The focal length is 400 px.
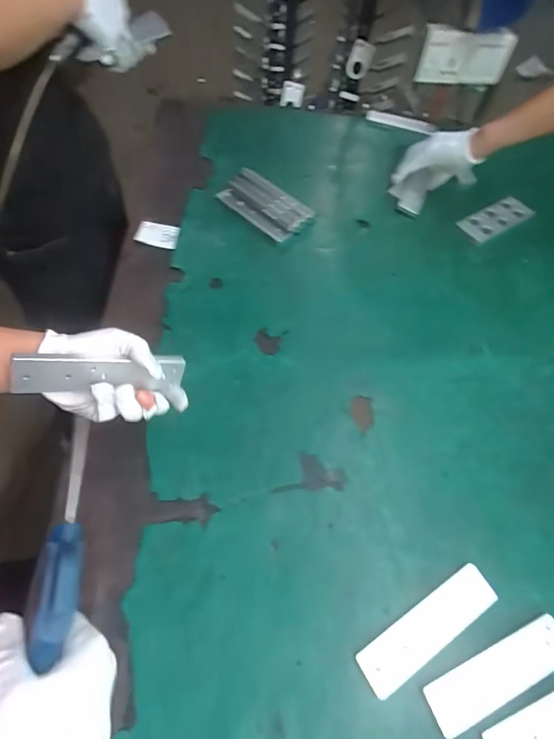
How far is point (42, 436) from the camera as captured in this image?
124.7 centimetres

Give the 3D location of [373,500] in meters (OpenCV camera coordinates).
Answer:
(0.110, 0.150, 0.459)

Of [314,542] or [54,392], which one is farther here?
[314,542]

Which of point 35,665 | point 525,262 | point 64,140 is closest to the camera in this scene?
point 35,665

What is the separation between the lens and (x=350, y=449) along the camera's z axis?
19.33 inches

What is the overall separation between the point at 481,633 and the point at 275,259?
0.547 m

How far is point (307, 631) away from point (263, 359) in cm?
31.3

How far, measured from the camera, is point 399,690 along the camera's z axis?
1.200 ft

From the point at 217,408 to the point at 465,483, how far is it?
1.026ft

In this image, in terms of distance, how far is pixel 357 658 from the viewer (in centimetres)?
37.4

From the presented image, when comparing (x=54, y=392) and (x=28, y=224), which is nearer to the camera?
(x=54, y=392)

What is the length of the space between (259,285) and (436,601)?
460 millimetres

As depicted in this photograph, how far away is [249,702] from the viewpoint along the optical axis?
353 mm

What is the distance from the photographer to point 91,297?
0.723 m

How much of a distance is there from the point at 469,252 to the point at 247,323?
1.355 feet

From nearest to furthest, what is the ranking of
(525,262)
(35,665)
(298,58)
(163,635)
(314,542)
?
(35,665)
(163,635)
(314,542)
(525,262)
(298,58)

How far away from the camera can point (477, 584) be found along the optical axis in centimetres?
41.2

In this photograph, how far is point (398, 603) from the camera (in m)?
0.402

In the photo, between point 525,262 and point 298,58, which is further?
point 298,58

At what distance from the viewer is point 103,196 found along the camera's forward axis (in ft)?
2.062

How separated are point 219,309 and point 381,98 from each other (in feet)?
4.027

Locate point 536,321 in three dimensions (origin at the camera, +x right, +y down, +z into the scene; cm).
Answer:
(40.5, -7.5, 62.2)

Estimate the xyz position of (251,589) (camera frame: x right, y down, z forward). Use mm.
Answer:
(-26, 221, 401)
